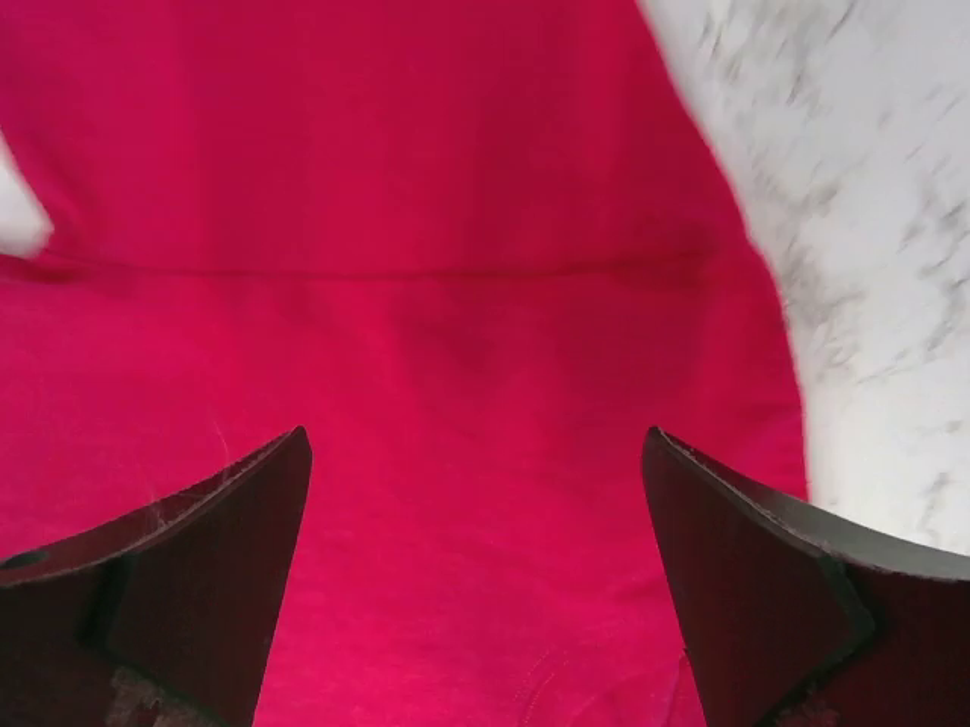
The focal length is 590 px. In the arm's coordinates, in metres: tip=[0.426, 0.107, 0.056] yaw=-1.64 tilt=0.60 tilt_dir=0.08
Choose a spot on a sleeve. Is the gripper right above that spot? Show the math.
Sleeve: pixel (425, 137)
Spot straight below the gripper: (489, 389)
Gap right in the picture ≈ -0.018 m
Gap up in the picture ≈ 0.078 m
Picture right, in the arm's axes = (cos(yaw), sin(yaw)) = (cos(-1.64), sin(-1.64)) = (-0.069, -0.998)
Picture up, in the arm's axes = (-sin(yaw), cos(yaw)) = (0.998, -0.069)
Move = gap right × picture right + gap up × picture up = -0.018 × (-0.069, -0.998) + 0.078 × (0.998, -0.069) = (0.079, 0.013) m
New position = tip + move = (0.426, 0.107) + (0.079, 0.013) = (0.505, 0.120) m
Distance to move = √(0.079² + 0.013²) = 0.080 m
Lined up (within 0.02 m)? 0.080 ≥ 0.02, so no
